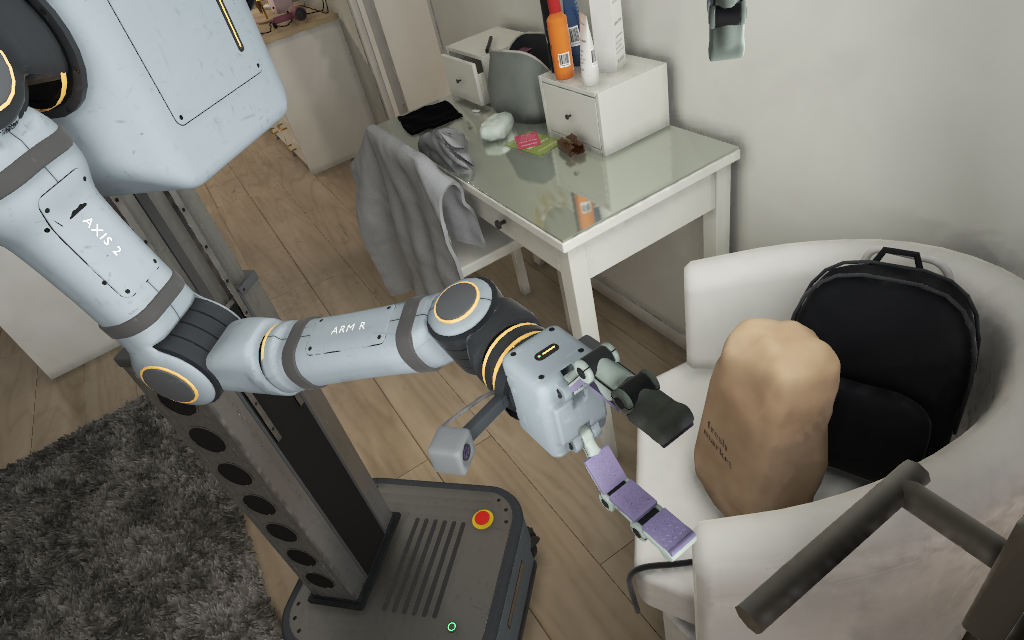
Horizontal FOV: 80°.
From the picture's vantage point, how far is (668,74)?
144.5 cm

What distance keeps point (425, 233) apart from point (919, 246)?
1.192m

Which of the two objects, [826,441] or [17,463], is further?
[17,463]

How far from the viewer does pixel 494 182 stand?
1.452 meters

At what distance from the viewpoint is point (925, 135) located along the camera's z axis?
101.0 cm

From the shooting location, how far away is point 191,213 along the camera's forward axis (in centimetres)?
84.8

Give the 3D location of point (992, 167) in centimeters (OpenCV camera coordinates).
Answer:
(74.1, -23.5, 94.7)

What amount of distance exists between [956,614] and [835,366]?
0.417m

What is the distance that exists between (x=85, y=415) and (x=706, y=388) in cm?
230.6

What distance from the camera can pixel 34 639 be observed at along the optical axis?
1624mm

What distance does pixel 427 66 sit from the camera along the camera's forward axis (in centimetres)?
342.6

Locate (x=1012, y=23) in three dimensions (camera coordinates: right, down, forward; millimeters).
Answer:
(684, -405, 840)

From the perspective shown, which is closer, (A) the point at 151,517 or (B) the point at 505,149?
(B) the point at 505,149

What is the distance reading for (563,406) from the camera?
0.405 m

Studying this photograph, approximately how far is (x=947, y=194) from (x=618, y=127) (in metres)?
0.662

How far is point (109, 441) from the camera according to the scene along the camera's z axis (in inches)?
85.60

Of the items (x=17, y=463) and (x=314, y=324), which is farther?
(x=17, y=463)

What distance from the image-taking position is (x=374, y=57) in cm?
330.6

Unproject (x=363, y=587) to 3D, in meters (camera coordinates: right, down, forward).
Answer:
(-0.303, 0.545, 1.252)

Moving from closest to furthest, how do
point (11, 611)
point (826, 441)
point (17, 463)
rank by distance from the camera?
point (826, 441) < point (11, 611) < point (17, 463)

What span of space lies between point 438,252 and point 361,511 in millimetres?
732

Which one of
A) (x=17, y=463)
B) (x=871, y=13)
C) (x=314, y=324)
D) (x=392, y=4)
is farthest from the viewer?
(x=392, y=4)

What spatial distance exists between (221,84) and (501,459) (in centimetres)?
132.9
